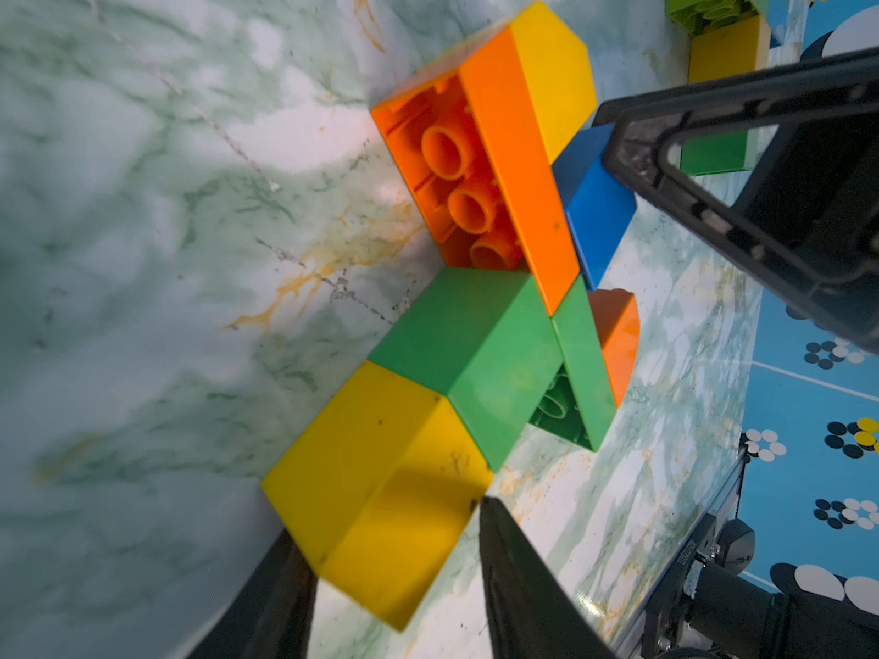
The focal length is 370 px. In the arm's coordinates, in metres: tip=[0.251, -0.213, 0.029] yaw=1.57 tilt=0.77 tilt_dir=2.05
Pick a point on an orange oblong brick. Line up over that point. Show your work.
Orange oblong brick: pixel (512, 171)
Going straight down, the gripper lands at: (393, 518)
Error right in the image ~ 0.023 m
Error up in the image ~ 0.081 m
Image right, in the arm's axes = (cos(yaw), sin(yaw)) = (cos(1.57), sin(1.57)) = (0.001, 1.000)
Image up, in the arm's axes = (-sin(yaw), cos(yaw)) = (-1.000, 0.001)
Move = error right * image right + error up * image up = 0.023 * (0.001, 1.000) + 0.081 * (-1.000, 0.001) = (-0.081, 0.023) m
Target = tip + move = (0.251, -0.213) + (-0.081, 0.023) = (0.170, -0.190) m
Length of the move = sqrt((-0.081)**2 + 0.023**2) = 0.084 m
Lined up already (within 0.02 m)? 0.084 >= 0.02, so no
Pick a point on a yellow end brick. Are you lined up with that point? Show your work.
Yellow end brick: pixel (364, 484)
Going straight down, the gripper lands at: (393, 518)
Error right in the image ~ -0.015 m
Error up in the image ~ 0.020 m
Image right, in the arm's axes = (cos(yaw), sin(yaw)) = (cos(1.57), sin(1.57)) = (0.001, 1.000)
Image up, in the arm's axes = (-sin(yaw), cos(yaw)) = (-1.000, 0.001)
Move = error right * image right + error up * image up = -0.015 * (0.001, 1.000) + 0.020 * (-1.000, 0.001) = (-0.020, -0.015) m
Target = tip + move = (0.251, -0.213) + (-0.020, -0.015) = (0.231, -0.228) m
Length of the move = sqrt((-0.020)**2 + (-0.015)**2) = 0.025 m
Lined up (within 0.02 m)? 0.025 >= 0.02, so no
